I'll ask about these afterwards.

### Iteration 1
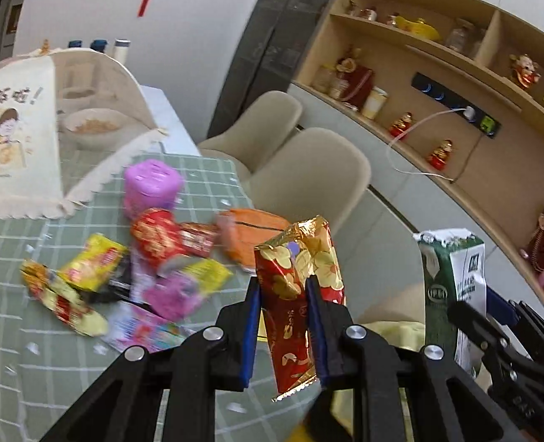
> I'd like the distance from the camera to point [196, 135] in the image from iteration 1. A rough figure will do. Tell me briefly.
Estimated at 85 inches.

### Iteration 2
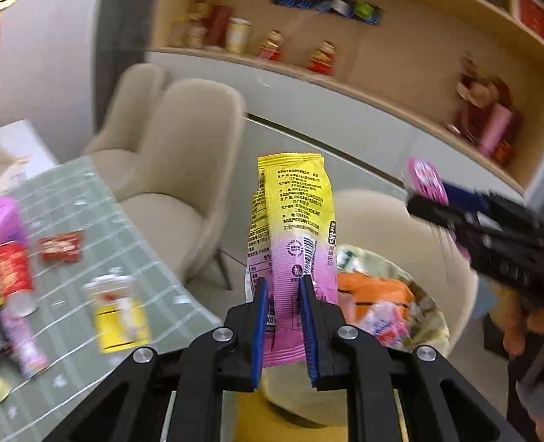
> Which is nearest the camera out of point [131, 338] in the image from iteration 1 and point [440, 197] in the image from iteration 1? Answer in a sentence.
Point [131, 338] in the image from iteration 1 sits closer.
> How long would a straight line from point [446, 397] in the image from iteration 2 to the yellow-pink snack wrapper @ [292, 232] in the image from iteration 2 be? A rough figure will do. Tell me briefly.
Roughly 4 inches.
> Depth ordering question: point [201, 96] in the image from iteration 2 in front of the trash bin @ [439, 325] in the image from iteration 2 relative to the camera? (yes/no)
No
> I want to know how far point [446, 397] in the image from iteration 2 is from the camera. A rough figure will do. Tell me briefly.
About 2 inches from the camera.
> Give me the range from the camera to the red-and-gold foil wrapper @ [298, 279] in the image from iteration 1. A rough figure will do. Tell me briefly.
About 4 inches from the camera.
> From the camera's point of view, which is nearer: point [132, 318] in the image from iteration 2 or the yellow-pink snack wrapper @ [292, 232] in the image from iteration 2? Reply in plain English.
Looks like the yellow-pink snack wrapper @ [292, 232] in the image from iteration 2.
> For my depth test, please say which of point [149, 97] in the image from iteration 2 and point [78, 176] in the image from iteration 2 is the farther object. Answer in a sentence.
Point [149, 97] in the image from iteration 2 is more distant.
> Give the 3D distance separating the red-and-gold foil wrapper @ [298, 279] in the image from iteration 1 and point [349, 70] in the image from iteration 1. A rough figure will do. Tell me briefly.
Somewhere around 58 inches.
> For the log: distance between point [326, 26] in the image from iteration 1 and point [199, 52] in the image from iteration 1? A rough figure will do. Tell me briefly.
42 inches or so.
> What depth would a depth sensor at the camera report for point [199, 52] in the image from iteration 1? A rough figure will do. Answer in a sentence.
Its depth is about 64 inches.
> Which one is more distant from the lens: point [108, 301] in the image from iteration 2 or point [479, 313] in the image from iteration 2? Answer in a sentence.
That would be point [479, 313] in the image from iteration 2.
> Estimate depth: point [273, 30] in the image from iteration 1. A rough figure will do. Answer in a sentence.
The depth is 53 inches.
